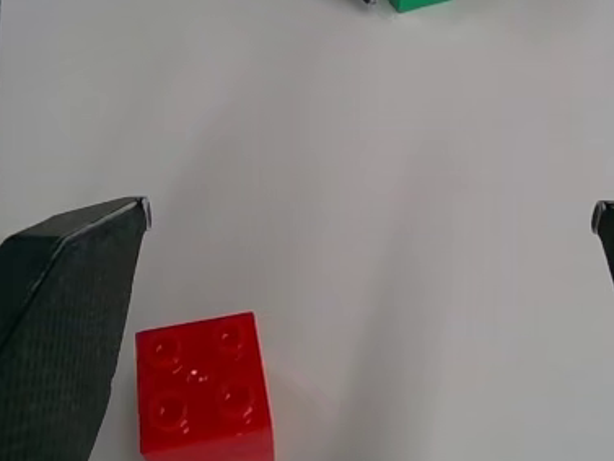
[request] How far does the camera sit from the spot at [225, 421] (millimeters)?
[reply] approximately 156 mm
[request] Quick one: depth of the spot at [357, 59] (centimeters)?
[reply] approximately 27.4 cm
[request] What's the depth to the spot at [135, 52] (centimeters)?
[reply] approximately 27.5 cm
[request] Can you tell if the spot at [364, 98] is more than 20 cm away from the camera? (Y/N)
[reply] Y
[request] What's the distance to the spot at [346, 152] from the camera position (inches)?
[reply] approximately 9.7 in
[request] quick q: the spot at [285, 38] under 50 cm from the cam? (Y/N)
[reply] Y
